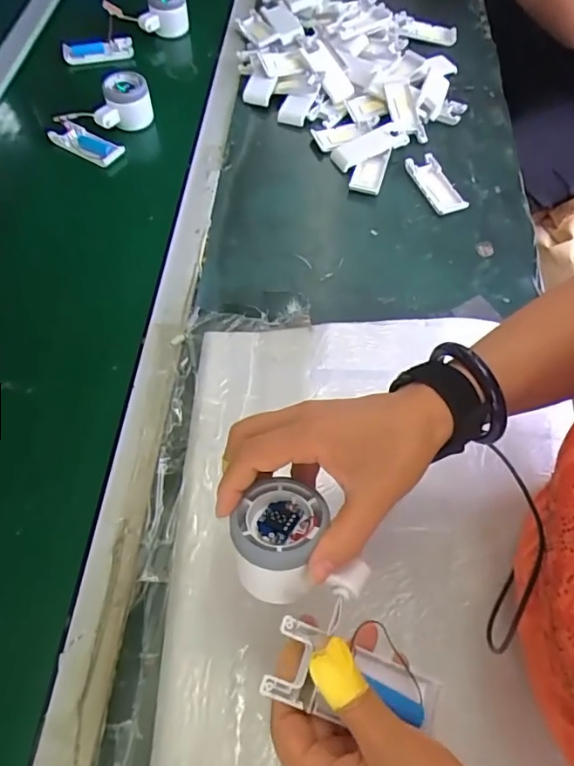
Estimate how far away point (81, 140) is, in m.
0.671
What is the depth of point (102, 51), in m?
0.781
